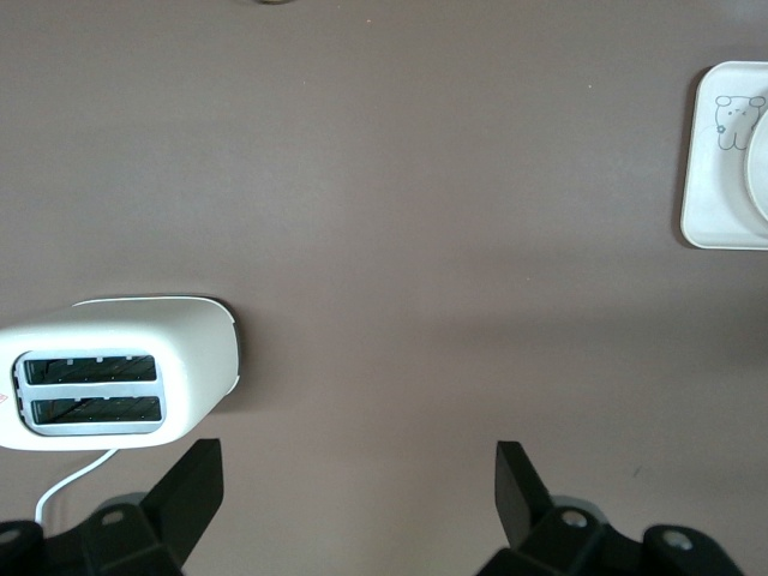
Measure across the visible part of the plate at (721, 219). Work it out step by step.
Real size ≈ 22.1 cm
Edge pixels: (724, 63), (724, 249)
Apparent size = 249 - 63 = 186 px
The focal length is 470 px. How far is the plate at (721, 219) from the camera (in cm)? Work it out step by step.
Distance from the camera = focal length * real size / apparent size = 470 * 22.1 / 186 = 55.8 cm
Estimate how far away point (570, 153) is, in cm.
56.2
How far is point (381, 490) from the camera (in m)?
0.623
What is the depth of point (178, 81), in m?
0.542
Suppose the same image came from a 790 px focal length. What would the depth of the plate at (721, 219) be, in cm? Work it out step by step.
Distance from the camera = focal length * real size / apparent size = 790 * 22.1 / 186 = 93.9 cm
